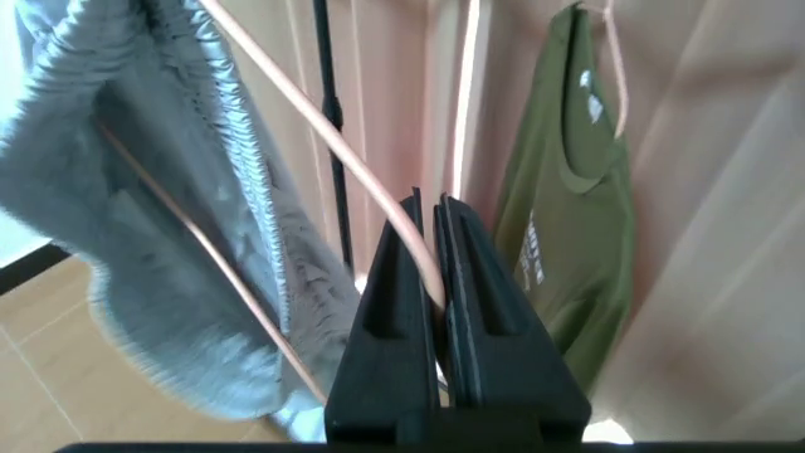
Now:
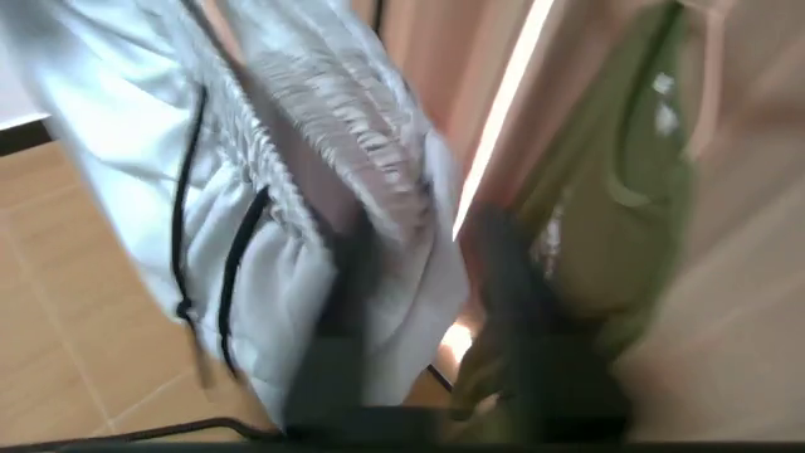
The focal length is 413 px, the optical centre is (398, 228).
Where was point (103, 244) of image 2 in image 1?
[119, 353]
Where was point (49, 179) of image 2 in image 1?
[58, 301]
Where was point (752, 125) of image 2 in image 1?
[688, 96]
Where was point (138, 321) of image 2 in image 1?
[165, 422]
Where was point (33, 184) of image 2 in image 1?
[43, 309]
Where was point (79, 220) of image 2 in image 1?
[93, 334]
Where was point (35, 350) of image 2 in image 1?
out of view
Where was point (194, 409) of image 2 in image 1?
out of view
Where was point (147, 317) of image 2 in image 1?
[173, 416]
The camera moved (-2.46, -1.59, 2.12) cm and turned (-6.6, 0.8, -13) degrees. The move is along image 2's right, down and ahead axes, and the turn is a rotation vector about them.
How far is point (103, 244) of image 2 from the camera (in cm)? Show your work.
Same point in image 1: (119, 353)
Lens distortion: small
With the camera's turn undone = (119, 353) rotated by (6.6, -0.8, 13) degrees = (100, 239)
Shift in y = 239 - 244 = -5 px, too small to triangulate
Depth: about 125.0 cm
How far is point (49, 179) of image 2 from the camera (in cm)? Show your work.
Same point in image 1: (58, 301)
Lens distortion: small
With the camera's turn undone = (58, 301) rotated by (6.6, -0.8, 13) degrees = (47, 174)
Shift in y = 174 - 179 = -5 px, too small to triangulate
Depth: about 135.5 cm
